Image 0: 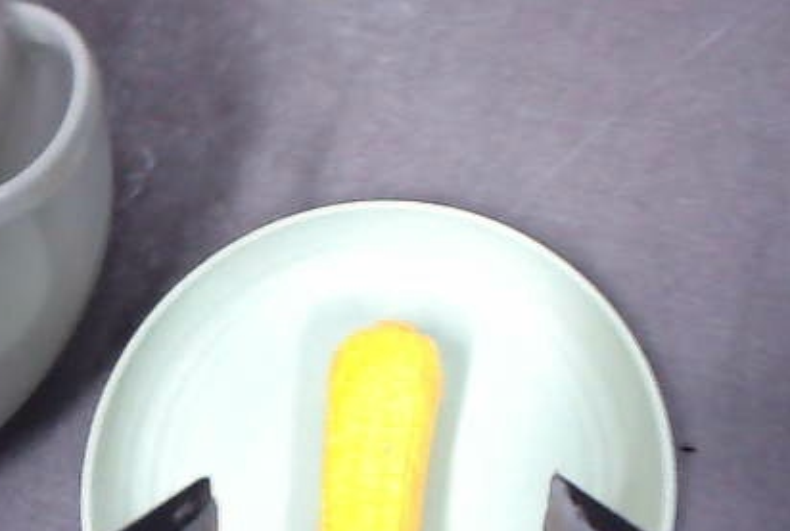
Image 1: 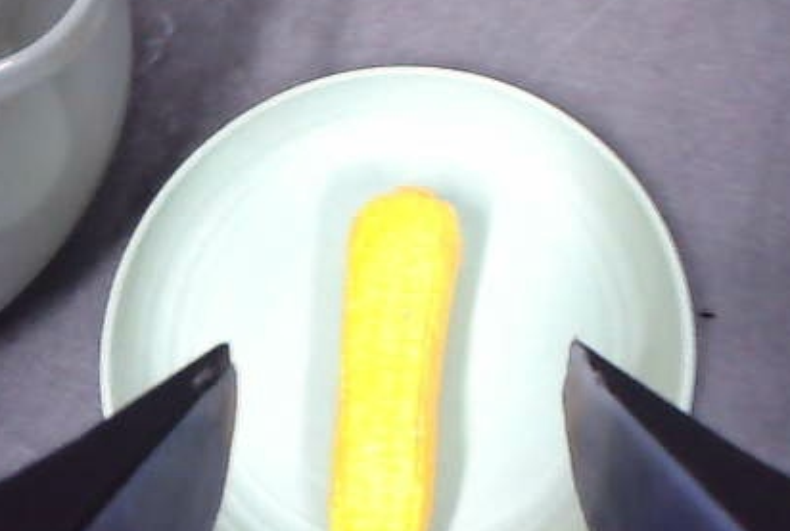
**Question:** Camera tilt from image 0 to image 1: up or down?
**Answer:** Down

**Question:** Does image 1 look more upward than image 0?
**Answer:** No

